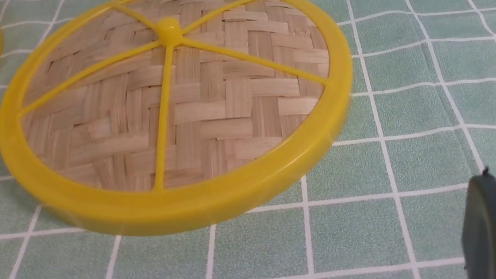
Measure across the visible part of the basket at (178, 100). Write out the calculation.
Actual size ≈ 21.3 cm
Edges: (0, 145), (351, 70)
Size in pixels = sqrt((351 - 0)^2 + (145 - 70)^2) = 359 px
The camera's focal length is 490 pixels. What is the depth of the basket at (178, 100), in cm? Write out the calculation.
Depth = focal length * actual size / size in pixels = 490 * 21.3 / 359 = 29.1 cm
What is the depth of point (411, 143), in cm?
28.9
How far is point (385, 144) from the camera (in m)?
0.290
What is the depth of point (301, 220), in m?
0.257
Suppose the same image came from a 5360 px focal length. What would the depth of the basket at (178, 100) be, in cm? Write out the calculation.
Depth = focal length * actual size / size in pixels = 5360 * 21.3 / 359 = 318.0 cm
